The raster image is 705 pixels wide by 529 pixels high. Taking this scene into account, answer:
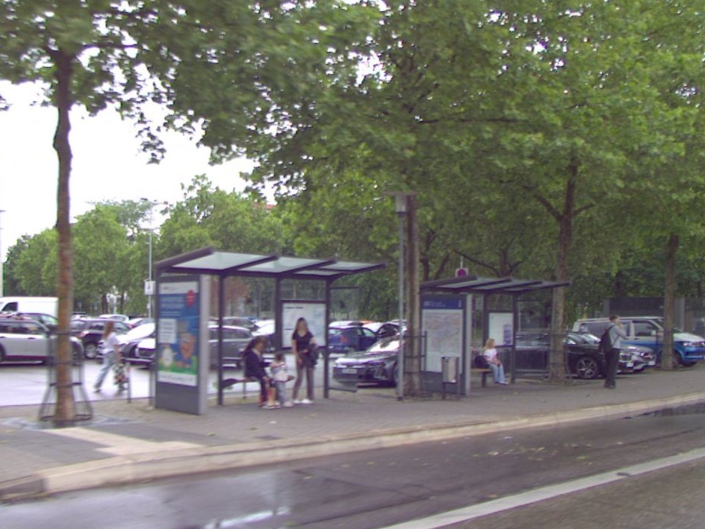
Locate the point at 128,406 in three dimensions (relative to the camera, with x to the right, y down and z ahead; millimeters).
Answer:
(-4045, 2464, 12972)

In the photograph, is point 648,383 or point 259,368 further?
point 648,383

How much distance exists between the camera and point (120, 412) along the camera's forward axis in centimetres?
1195

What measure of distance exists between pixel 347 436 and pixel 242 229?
63.1m

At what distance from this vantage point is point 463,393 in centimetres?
1763

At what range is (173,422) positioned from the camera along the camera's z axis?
417 inches

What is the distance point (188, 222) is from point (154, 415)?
205 feet

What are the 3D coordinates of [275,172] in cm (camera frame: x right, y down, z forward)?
(-185, -208, 1769)

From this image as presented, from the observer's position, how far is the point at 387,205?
20.3 metres

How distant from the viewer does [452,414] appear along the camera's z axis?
12.6m

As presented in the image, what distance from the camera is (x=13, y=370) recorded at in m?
20.1

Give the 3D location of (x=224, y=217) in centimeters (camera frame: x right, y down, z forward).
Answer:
(-1260, -448, 7231)

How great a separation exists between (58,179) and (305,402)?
21.4 ft

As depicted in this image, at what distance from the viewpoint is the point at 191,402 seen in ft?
40.3

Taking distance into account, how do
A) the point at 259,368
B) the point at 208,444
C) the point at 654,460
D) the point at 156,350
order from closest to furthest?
the point at 208,444 → the point at 654,460 → the point at 156,350 → the point at 259,368

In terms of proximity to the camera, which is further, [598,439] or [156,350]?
[156,350]

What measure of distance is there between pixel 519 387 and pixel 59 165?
13063mm

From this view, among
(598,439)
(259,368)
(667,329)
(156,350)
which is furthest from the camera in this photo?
(667,329)

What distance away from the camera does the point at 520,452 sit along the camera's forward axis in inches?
383

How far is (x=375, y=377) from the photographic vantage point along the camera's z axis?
19.8 m

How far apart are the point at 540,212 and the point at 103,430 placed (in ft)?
56.9

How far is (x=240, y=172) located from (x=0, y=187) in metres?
9.98

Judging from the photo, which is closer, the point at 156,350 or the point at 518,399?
the point at 156,350
